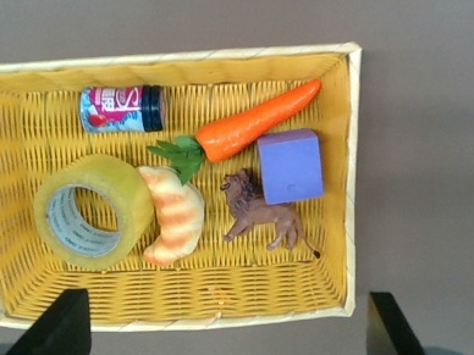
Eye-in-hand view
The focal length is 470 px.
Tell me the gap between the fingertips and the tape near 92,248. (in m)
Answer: 0.378 meters.
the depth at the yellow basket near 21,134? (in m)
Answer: 0.511 meters.
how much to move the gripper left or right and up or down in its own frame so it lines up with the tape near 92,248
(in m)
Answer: Left: 0.167 meters; down: 0.102 meters.
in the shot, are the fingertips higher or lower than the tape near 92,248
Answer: Lower.
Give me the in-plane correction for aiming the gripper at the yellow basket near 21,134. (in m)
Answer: Left: 0.250 meters; up: 0.015 meters.
